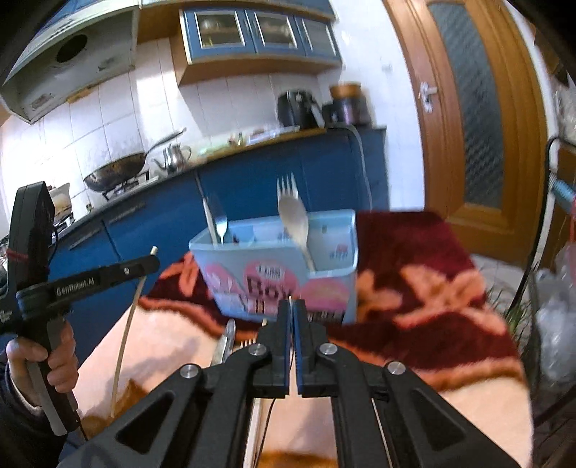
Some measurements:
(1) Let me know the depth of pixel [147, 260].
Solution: Approx. 178 millimetres.
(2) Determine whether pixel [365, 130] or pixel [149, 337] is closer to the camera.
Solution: Pixel [149, 337].
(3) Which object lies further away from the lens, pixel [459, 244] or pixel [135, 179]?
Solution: Pixel [135, 179].
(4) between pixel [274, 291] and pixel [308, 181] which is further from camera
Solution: Pixel [308, 181].
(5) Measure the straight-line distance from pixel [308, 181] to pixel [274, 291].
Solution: Approx. 863 millimetres.
